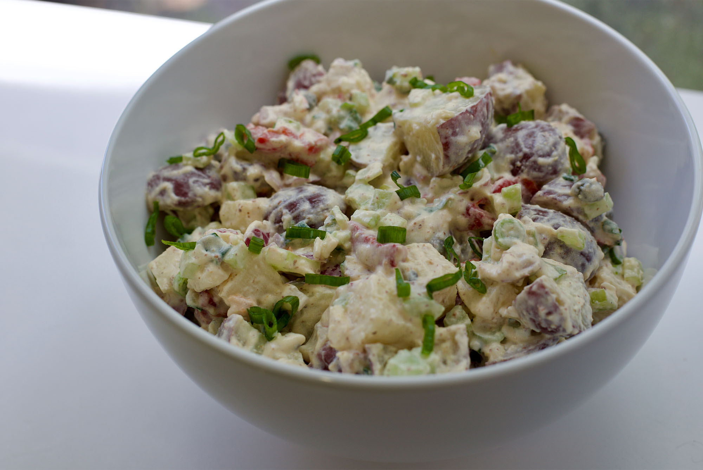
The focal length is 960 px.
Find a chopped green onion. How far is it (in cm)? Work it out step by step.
Pixel: (151, 225)
Edges: (147, 245), (156, 200)
Apparent size = √((156 - 147)² + (245 - 200)²) = 46 px
True size ≈ 1.5 cm
Depth = focal length × true size / apparent size = 960 × 1.5 / 46 = 31.3 cm
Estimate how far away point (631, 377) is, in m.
0.313
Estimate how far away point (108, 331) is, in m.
0.334
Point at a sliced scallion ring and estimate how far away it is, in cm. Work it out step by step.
Pixel: (326, 280)
Edges: (305, 279), (348, 281)
Apparent size = √((348 - 305)² + (281 - 279)²) = 43 px
True size ≈ 1.3 cm
Depth = focal length × true size / apparent size = 960 × 1.3 / 43 = 29.0 cm
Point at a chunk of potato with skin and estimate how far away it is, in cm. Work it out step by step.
Pixel: (372, 315)
Edges: (329, 309), (421, 322)
Apparent size = √((421 - 329)² + (322 - 309)²) = 93 px
True size ≈ 2.5 cm
Depth = focal length × true size / apparent size = 960 × 2.5 / 93 = 25.8 cm
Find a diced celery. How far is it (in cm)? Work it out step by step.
Pixel: (289, 261)
Edges: (261, 252), (319, 270)
Apparent size = √((319 - 261)² + (270 - 252)²) = 61 px
True size ≈ 1.8 cm
Depth = focal length × true size / apparent size = 960 × 1.8 / 61 = 28.3 cm
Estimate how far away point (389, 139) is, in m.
0.324
